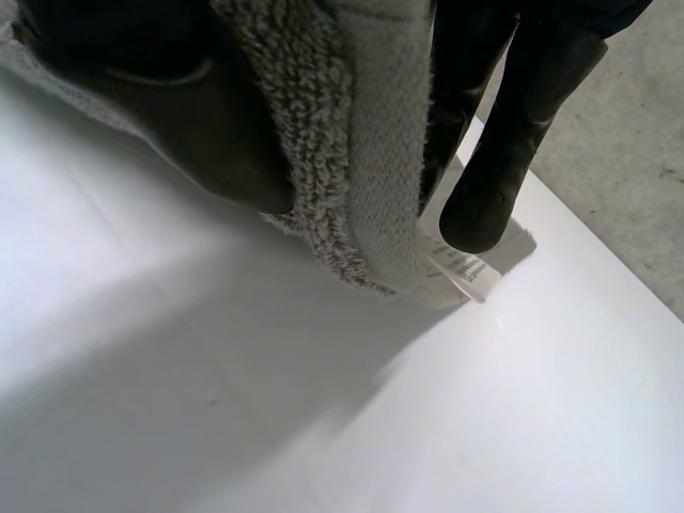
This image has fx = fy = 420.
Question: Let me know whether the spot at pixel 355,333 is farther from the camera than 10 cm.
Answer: Yep.

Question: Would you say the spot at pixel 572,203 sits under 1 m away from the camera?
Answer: Yep.

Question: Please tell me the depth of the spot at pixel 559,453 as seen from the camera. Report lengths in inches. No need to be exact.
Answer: 9 in.

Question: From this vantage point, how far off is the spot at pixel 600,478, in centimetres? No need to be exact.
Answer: 24 cm.

